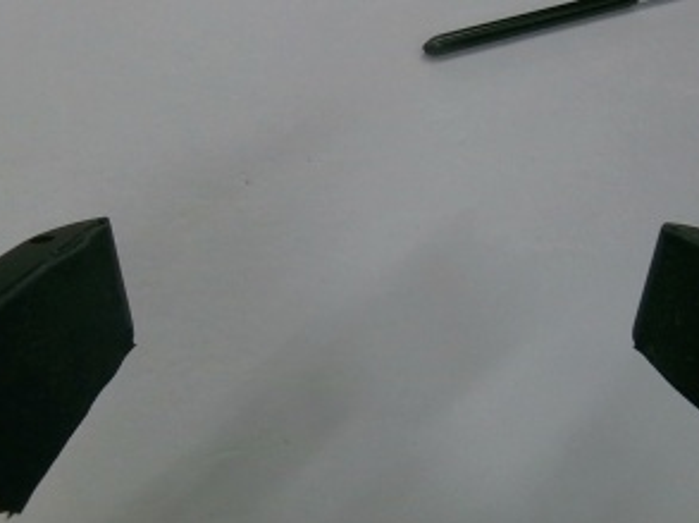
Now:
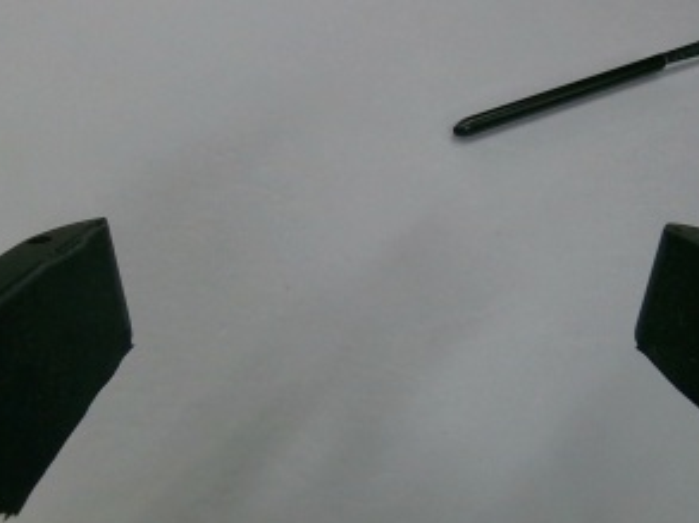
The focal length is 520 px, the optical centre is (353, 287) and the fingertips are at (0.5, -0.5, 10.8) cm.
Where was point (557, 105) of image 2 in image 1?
[532, 30]
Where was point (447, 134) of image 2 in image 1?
[417, 52]
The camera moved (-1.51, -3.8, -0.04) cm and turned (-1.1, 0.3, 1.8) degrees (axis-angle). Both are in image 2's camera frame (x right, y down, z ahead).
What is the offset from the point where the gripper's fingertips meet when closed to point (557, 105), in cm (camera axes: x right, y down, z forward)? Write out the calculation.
Match in image 1: (532, 30)
Lens distortion: small
Without the rotation = (532, 30) rotated by (1.1, -0.3, -1.8) degrees = (522, 12)
Shift in y = 12 - 105 = -93 px
Pixels from centre = 12 - 287 = -275 px
Depth = (focal length · move down - pixels from centre · move ahead) / shift = (520 · (-3.8) - (-275) · (-0.04)) / (-93) = (-1976 - 11) / (-93) = -1987 / (-93) = 21.4 cm
Right of the camera = (x - centre x) · depth / focal length = (557 - 353) · 21.4 / 520 = 8.4 cm
Down from the camera = (y - centre y) · depth / focal length = (105 - 287) · 21.4 / 520 = -7.5 cm
From the fingertips = (right, down, depth) - fingertips = (8.4, -7.5, 21.4) - (0.5, -0.5, 10.8) = (7.9, -7.0, 10.6) cm
Between the fingers? no
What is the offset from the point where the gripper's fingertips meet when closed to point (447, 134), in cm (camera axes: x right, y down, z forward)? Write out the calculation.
Match in image 1: (417, 52)
Lens distortion: small
Without the rotation = (417, 52) rotated by (1.1, -0.3, -1.8) degrees = (407, 38)
Shift in y = 38 - 134 = -96 px
Pixels from centre = 38 - 287 = -249 px
Depth = (focal length · move down - pixels from centre · move ahead) / shift = (520 · (-3.8) - (-249) · (-0.04)) / (-96) = (-1976 - 9.96) / (-96) = -1985.96 / (-96) = 20.7 cm
Right of the camera = (x - centre x) · depth / focal length = (447 - 353) · 20.7 / 520 = 3.7 cm
Down from the camera = (y - centre y) · depth / focal length = (134 - 287) · 20.7 / 520 = -6.1 cm
From the fingertips = (right, down, depth) - fingertips = (3.7, -6.1, 20.7) - (0.5, -0.5, 10.8) = (3.2, -5.6, 9.9) cm
Between the fingers? no
